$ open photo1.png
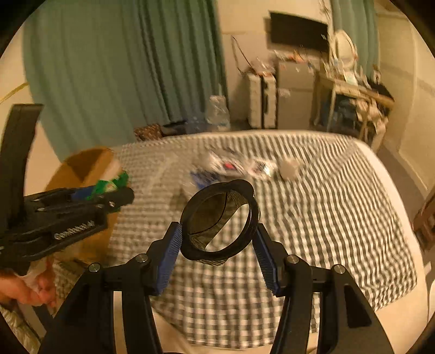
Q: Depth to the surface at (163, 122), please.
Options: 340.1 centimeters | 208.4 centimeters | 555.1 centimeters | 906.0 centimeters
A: 208.4 centimeters
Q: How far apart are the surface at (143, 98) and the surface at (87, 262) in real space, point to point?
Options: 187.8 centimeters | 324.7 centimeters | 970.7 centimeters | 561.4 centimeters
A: 187.8 centimeters
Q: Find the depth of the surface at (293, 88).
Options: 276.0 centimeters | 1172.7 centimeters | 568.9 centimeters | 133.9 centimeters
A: 133.9 centimeters
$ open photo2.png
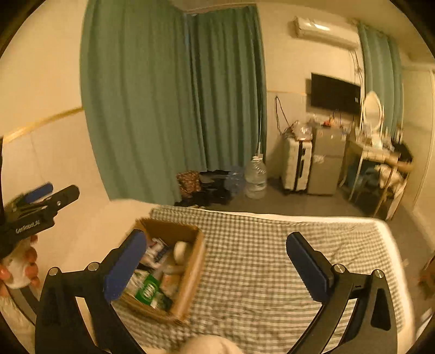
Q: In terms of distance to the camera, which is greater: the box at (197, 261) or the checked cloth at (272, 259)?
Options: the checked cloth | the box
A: the checked cloth
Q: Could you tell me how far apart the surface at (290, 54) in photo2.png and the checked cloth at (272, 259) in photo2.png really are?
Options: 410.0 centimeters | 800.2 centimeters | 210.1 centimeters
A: 210.1 centimeters
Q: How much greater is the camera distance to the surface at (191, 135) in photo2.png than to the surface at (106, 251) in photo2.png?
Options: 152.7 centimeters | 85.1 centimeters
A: 152.7 centimeters
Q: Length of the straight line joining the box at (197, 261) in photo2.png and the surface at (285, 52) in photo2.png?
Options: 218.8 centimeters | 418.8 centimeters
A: 218.8 centimeters
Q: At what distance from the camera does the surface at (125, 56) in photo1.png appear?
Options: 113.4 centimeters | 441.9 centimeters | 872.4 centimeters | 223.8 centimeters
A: 113.4 centimeters
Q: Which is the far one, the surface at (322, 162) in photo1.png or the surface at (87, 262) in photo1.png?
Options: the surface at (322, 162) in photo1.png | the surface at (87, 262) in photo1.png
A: the surface at (322, 162) in photo1.png
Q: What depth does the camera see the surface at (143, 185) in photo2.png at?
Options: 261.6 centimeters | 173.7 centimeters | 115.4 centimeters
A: 115.4 centimeters
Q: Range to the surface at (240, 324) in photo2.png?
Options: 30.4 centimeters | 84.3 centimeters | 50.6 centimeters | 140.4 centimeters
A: 30.4 centimeters
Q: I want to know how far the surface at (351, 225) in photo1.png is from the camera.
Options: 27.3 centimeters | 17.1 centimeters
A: 27.3 centimeters
